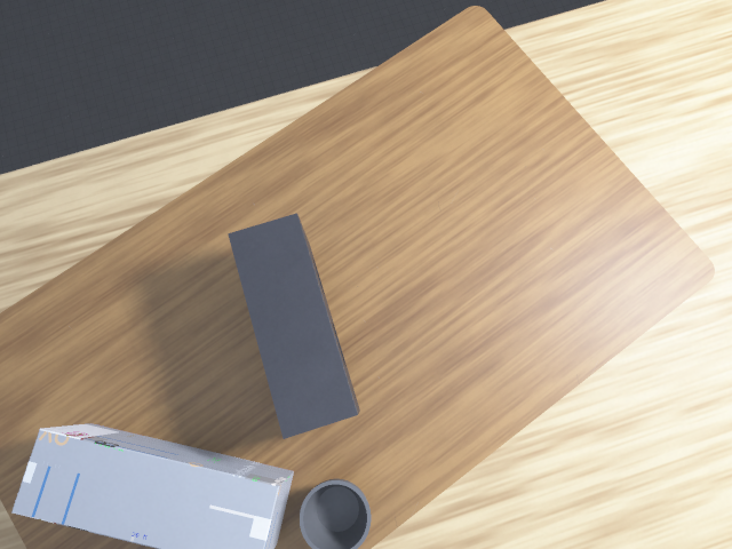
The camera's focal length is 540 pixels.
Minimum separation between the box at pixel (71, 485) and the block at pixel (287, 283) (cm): 3
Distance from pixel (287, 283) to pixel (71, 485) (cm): 18
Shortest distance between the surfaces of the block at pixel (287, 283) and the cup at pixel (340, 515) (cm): 4
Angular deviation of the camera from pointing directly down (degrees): 13
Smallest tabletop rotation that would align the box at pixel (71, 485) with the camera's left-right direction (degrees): 12
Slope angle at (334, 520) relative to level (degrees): 0
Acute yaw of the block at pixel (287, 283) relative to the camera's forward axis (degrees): 16
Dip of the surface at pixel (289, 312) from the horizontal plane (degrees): 0
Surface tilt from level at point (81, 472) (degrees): 0
